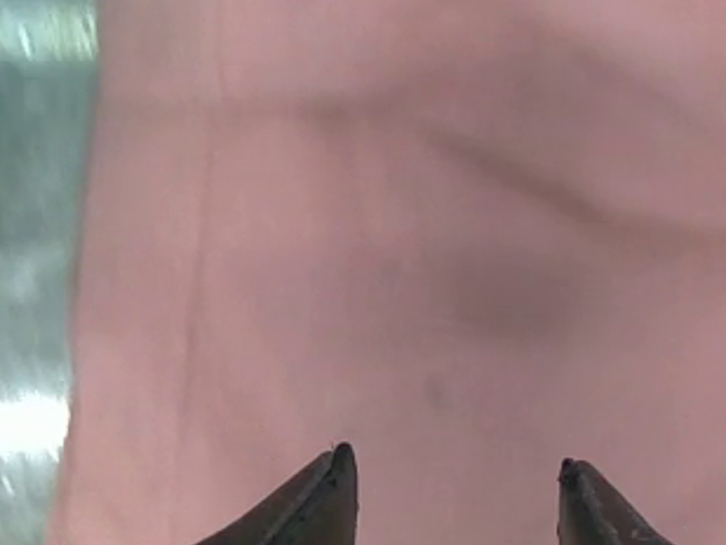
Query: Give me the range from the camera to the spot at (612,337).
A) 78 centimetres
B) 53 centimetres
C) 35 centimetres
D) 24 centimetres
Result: D)
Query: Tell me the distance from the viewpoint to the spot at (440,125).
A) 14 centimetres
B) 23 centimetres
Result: B)
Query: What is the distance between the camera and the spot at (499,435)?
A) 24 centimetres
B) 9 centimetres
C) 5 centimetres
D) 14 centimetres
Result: A)
